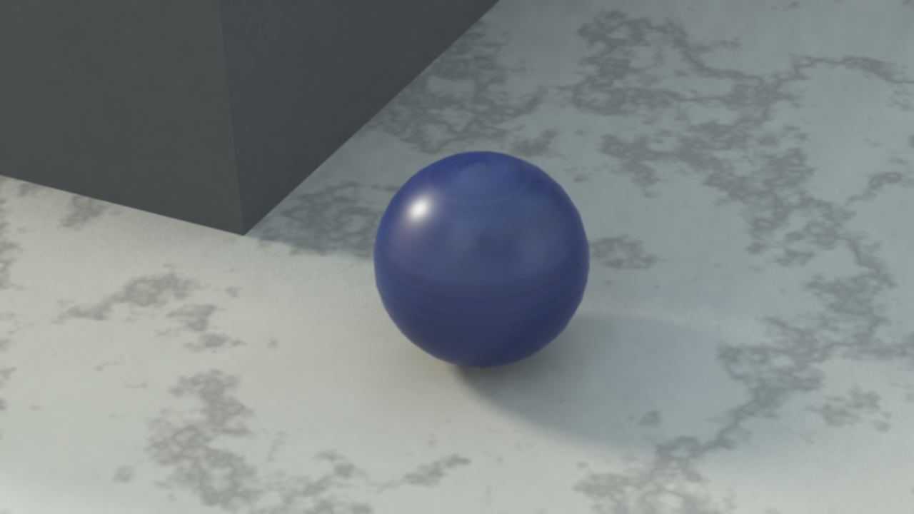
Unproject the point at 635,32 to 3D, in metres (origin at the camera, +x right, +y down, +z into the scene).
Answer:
(0.045, -0.057, 0.576)

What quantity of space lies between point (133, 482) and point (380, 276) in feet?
0.20

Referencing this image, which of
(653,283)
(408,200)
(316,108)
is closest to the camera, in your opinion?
(408,200)

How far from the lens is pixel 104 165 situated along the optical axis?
20.05 inches

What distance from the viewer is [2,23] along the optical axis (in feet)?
1.65

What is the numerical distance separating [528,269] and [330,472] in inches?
2.11

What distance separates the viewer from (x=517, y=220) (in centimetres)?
42.9

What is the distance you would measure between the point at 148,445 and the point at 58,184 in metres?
0.10

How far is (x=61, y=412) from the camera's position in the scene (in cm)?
44.7

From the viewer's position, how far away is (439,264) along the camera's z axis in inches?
16.86

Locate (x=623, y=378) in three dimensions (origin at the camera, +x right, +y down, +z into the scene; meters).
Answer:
(0.033, 0.024, 0.449)

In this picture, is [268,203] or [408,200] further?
[268,203]

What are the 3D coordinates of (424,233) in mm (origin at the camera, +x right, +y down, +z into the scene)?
(-6, -4, 430)

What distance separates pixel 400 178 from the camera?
0.52 m

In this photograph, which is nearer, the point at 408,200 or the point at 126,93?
the point at 408,200

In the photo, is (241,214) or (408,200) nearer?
(408,200)

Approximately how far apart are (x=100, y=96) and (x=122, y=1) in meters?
0.03

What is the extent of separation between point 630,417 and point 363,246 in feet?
0.28

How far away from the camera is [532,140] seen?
1.741 feet

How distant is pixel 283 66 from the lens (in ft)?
1.64

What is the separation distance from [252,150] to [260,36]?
2.6cm

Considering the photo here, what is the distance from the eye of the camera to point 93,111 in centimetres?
50.2

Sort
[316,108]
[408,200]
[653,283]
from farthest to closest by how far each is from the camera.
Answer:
1. [316,108]
2. [653,283]
3. [408,200]
